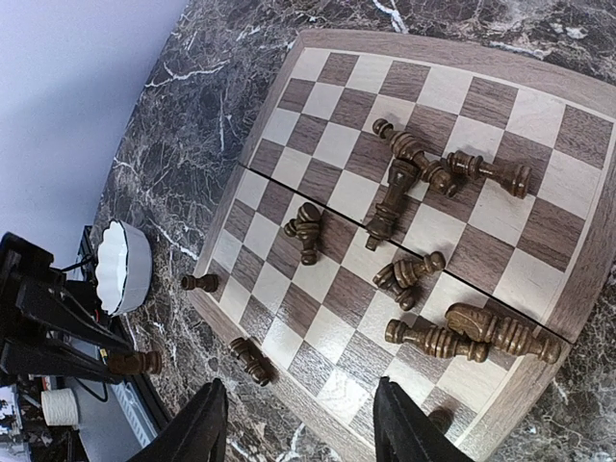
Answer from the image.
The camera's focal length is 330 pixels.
the surface at (231,90) distance from viewpoint: 14 inches
closest to lens, the surface at (546,264) or the surface at (213,240): The surface at (546,264)
camera-to-surface at (545,434) distance: 5 inches
the surface at (418,228) depth (from camera): 7 inches
d_depth(the surface at (112,207), the surface at (219,189)): 8 inches
dist the surface at (231,90) to the surface at (418,228): 11 inches
